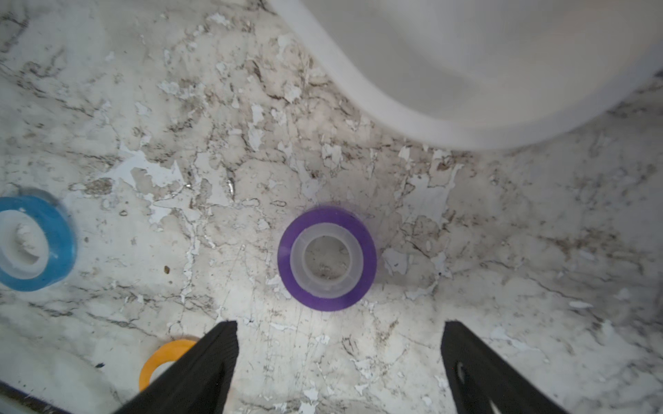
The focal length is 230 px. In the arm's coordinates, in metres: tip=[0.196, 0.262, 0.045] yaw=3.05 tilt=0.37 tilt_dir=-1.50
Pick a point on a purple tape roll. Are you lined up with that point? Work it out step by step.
Purple tape roll: pixel (327, 259)
Where the gripper would land: (338, 298)
Offset right in the picture: about -0.006 m
Offset up in the picture: about 0.019 m
Picture right, in the arm's axes = (cos(yaw), sin(yaw)) = (cos(3.05), sin(3.05)) = (-0.996, 0.091)
Picture up, in the arm's axes = (-sin(yaw), cos(yaw)) = (-0.091, -0.996)
Move = offset right * picture right + offset up * picture up = -0.006 * (-0.996, 0.091) + 0.019 * (-0.091, -0.996) = (0.004, -0.019) m
Target = tip + move = (0.196, 0.262) + (0.004, -0.019) = (0.200, 0.243) m
Distance to move = sqrt(0.004^2 + (-0.019)^2) = 0.019 m
Lined up (within 0.02 m)? 0.019 < 0.02, so yes
